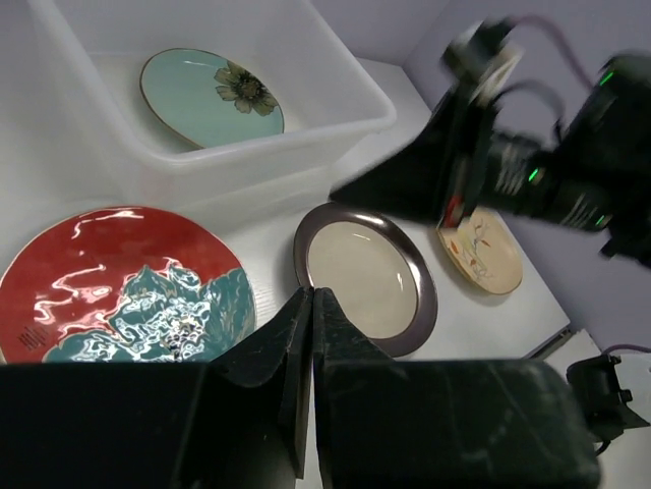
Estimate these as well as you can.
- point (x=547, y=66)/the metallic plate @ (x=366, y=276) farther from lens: point (x=547, y=66)
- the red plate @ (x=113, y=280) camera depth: 36.9 cm
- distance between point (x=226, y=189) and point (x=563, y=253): 67.4 cm
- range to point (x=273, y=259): 48.2 cm
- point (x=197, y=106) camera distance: 54.3 cm
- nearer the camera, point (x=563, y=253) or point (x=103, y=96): point (x=103, y=96)
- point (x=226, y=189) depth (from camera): 47.7 cm
